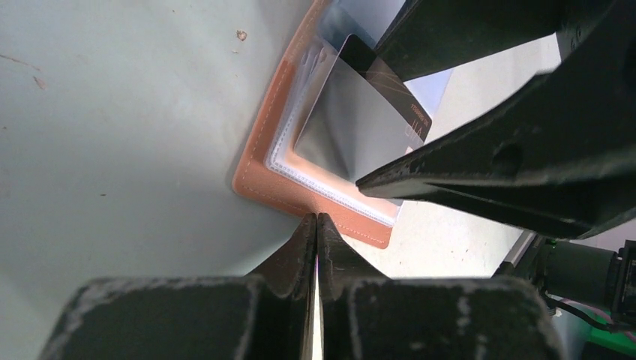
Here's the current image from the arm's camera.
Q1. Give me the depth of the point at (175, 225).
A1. 11.4 cm

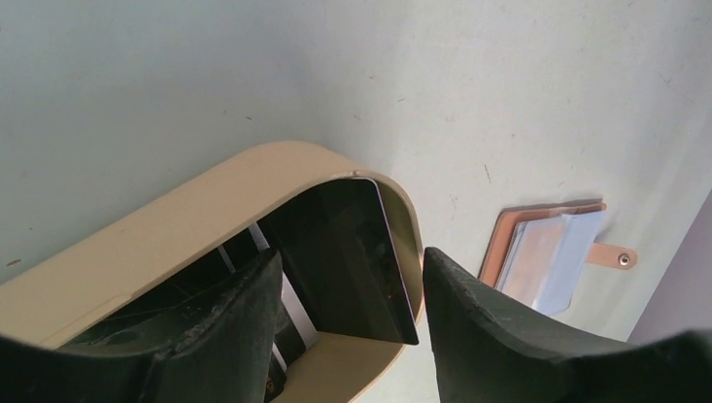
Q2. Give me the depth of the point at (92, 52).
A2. 10.8 cm

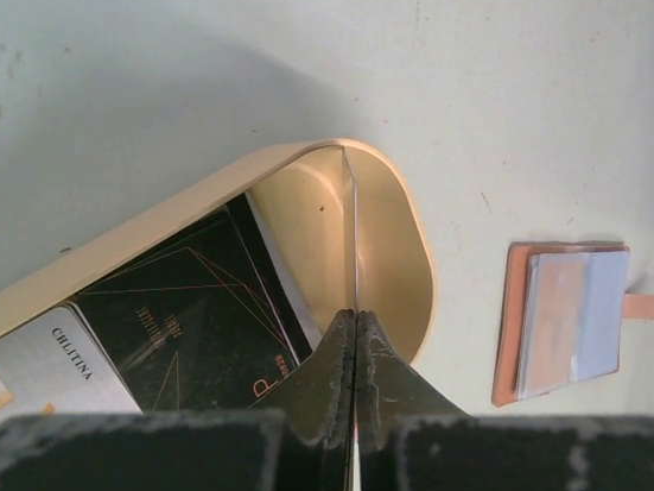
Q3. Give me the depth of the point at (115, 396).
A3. 15.6 cm

